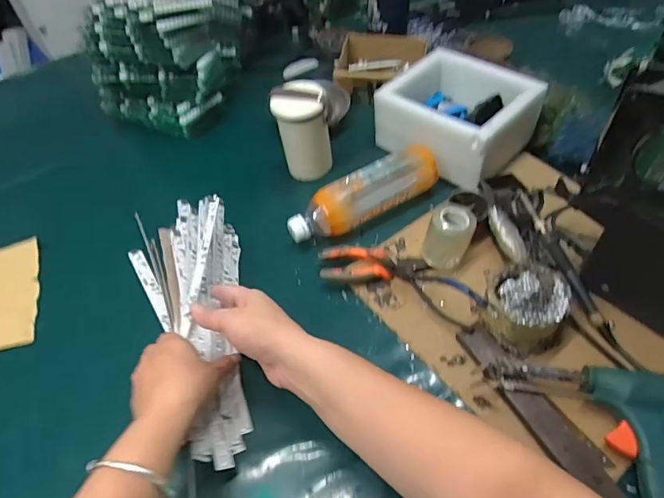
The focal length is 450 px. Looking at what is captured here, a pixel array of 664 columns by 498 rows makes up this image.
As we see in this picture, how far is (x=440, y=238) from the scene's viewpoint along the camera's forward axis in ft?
1.732

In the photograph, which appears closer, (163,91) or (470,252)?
(470,252)

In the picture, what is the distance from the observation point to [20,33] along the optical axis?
7.340 ft

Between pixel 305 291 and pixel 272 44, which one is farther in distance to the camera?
pixel 272 44

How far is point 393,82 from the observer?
67.7 cm

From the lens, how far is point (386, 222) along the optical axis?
630mm

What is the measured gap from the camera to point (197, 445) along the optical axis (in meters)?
0.418

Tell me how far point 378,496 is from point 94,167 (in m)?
0.712

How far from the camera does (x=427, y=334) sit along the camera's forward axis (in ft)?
1.663

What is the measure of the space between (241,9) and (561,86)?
1.776 ft

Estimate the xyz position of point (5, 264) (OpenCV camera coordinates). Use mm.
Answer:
(-437, 21, 618)

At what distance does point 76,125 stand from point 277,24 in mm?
442

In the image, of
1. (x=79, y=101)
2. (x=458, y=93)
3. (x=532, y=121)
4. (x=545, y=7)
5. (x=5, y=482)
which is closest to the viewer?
(x=5, y=482)

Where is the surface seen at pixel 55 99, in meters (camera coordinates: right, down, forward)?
(-0.522, -0.281, 0.879)

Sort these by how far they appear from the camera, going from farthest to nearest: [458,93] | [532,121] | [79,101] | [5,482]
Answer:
[79,101]
[458,93]
[532,121]
[5,482]

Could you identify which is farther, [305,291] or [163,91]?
[163,91]

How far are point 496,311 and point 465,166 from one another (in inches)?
8.97

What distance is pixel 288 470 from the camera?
430 mm

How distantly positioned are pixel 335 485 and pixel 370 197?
1.135ft

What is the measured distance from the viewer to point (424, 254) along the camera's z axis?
568mm

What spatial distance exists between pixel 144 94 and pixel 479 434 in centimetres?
72.3

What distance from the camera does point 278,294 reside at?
57.6 centimetres

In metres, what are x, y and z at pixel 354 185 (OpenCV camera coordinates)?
(0.029, -0.082, 0.589)
